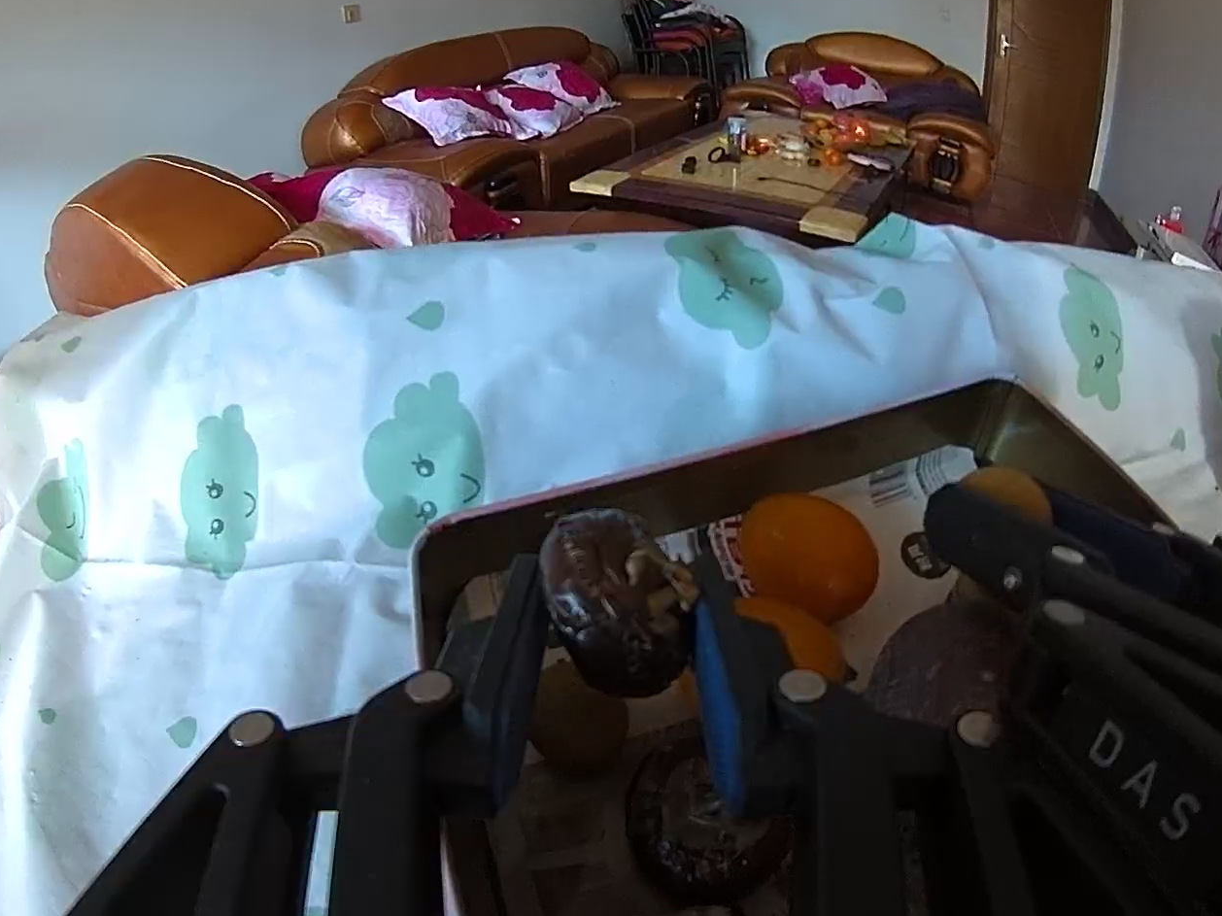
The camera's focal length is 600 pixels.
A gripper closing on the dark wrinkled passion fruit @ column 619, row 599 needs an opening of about 2.5 cm.
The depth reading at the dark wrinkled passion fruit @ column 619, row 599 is 9.6 cm.
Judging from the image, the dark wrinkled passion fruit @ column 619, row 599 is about 3.6 cm long.
